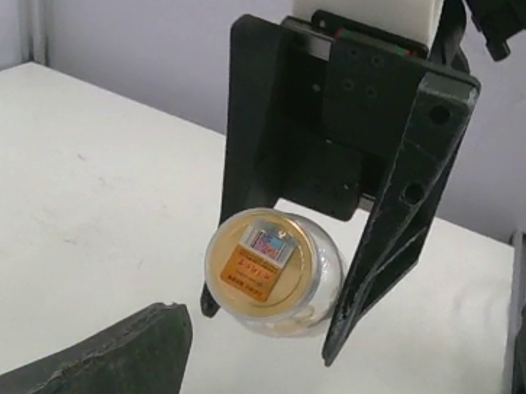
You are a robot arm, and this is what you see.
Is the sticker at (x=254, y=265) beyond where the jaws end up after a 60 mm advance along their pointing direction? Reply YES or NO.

NO

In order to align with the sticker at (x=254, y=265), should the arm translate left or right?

Looks like left.

